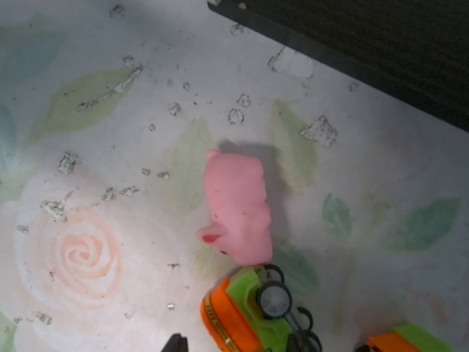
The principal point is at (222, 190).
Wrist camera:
**Question:** Using camera axes x right, y down, z forward, what displacement in inches would take the gripper's fingertips to the pink toy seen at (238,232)?
**Answer:** (0.1, -1.4, 0.6)

